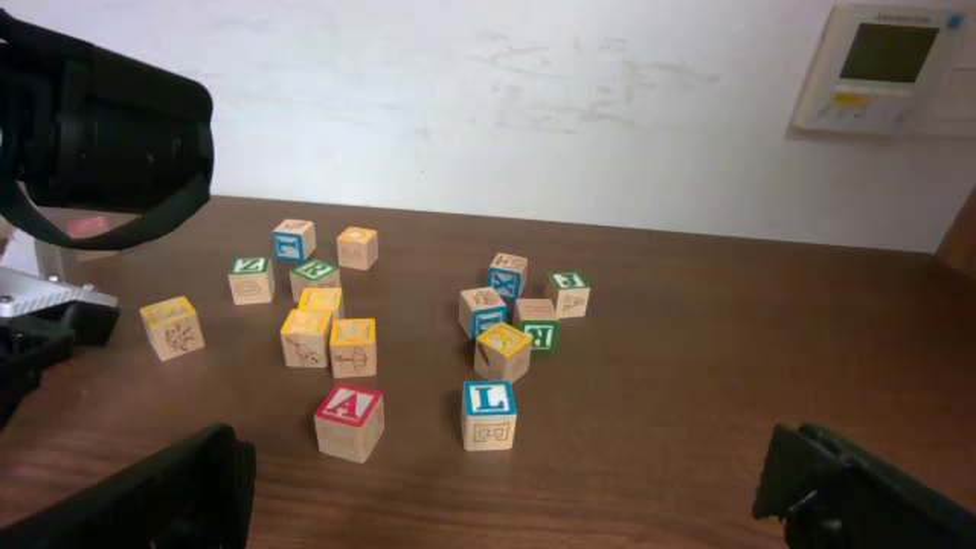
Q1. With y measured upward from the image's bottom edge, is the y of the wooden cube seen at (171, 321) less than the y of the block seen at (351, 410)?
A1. No

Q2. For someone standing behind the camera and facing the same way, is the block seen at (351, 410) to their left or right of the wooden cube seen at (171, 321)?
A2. Right

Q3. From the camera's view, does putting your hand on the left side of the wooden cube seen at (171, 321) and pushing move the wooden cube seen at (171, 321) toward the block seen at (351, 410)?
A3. Yes

